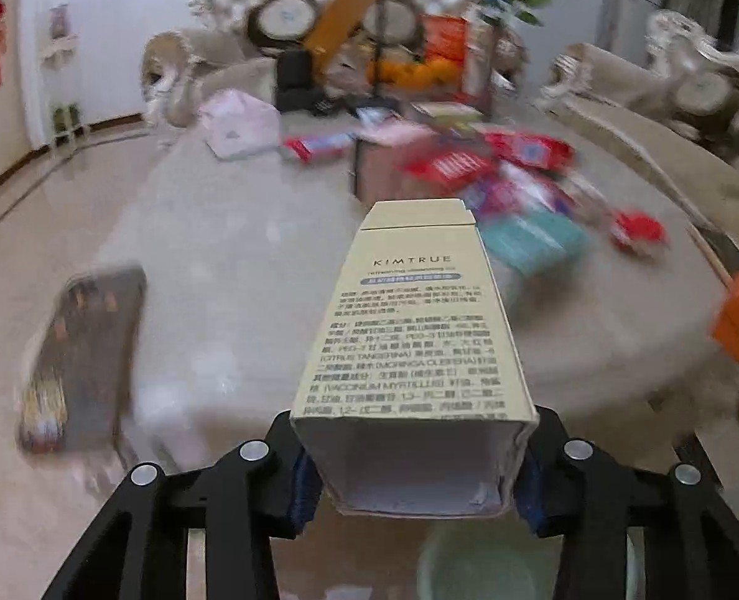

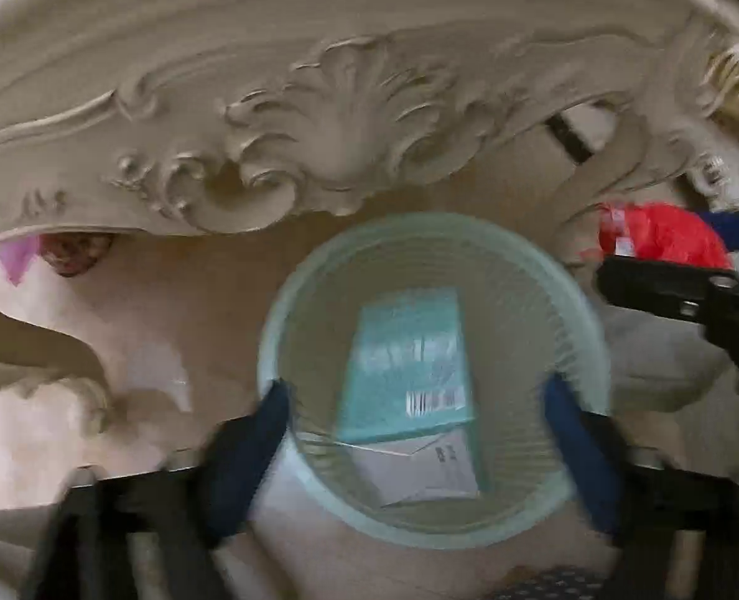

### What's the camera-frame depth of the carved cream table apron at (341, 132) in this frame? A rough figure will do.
Approx. 185 millimeters.

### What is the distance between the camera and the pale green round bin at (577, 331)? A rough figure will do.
Approx. 272 millimeters.

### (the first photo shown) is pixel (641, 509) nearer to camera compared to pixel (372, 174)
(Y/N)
Y.

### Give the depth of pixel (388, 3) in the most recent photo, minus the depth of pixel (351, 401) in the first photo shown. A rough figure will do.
56 millimeters.

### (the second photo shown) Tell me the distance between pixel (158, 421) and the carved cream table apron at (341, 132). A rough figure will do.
Approx. 433 millimeters.

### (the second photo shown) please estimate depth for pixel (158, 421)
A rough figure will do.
Approx. 428 millimeters.

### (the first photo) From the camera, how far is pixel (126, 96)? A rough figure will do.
Approx. 2404 millimeters.

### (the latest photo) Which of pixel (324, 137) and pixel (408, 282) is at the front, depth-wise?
Pixel (324, 137).

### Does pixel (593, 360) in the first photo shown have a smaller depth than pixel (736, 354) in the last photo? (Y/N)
N.

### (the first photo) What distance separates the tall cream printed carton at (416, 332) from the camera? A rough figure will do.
Approx. 82 millimeters.

